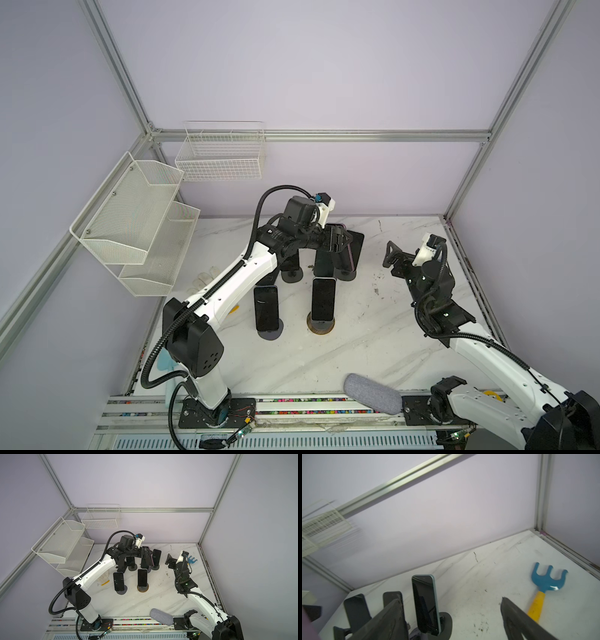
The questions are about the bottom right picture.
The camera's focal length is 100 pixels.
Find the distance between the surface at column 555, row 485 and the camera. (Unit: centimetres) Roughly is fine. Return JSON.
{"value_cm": 38}
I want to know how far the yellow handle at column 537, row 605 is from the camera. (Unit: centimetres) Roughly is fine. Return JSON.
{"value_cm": 26}
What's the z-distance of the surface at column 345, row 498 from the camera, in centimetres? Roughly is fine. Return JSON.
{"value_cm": 42}
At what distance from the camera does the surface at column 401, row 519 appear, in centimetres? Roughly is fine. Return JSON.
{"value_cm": 48}
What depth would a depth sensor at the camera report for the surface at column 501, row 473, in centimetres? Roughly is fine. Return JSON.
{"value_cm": 40}
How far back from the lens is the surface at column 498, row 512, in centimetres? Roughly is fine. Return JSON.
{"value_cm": 48}
